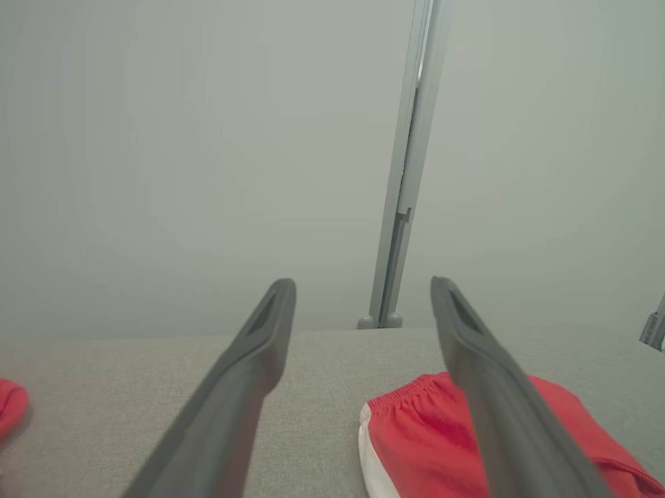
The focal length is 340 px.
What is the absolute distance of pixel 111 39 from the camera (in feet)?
1.657

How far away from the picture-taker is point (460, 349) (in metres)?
0.077

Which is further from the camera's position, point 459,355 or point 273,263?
point 273,263

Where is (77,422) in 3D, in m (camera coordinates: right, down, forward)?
(-0.199, 0.136, 0.281)

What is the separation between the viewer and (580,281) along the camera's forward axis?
0.848 meters

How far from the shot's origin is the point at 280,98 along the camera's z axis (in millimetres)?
586

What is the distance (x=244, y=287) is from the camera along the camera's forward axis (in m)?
0.672

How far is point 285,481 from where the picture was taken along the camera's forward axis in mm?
243

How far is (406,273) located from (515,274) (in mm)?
292

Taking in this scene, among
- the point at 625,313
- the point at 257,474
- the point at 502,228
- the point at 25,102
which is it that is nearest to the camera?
the point at 257,474

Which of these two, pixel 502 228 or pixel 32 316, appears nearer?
pixel 32 316

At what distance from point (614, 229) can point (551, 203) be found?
0.760 feet

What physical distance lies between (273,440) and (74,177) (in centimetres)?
51.8

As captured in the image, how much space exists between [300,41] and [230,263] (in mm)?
405

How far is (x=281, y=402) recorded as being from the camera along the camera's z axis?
31.6 cm

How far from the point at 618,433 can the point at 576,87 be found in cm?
71.5

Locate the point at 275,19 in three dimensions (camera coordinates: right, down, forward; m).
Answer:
(-0.092, -0.371, 0.547)

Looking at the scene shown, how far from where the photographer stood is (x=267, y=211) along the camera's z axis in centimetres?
63.9

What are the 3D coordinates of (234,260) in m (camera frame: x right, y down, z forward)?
(-0.179, 0.021, 0.653)

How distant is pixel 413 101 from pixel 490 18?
0.220 m

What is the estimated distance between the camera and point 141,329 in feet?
2.121

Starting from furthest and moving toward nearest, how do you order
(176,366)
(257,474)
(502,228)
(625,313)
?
1. (625,313)
2. (502,228)
3. (176,366)
4. (257,474)

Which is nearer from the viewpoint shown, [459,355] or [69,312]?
[459,355]
